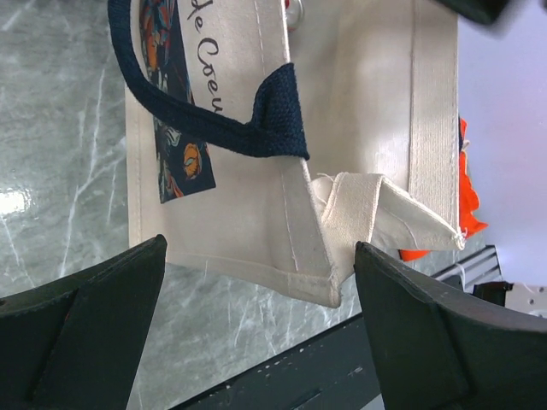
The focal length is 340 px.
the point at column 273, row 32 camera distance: 0.131 metres
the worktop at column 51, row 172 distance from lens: 0.290 metres
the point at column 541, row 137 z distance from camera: 0.650 metres
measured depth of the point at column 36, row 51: 0.294 metres
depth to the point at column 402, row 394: 0.091 metres
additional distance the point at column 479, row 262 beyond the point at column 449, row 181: 0.501 metres
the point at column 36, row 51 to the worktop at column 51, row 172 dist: 0.109 metres
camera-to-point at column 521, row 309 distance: 0.431 metres
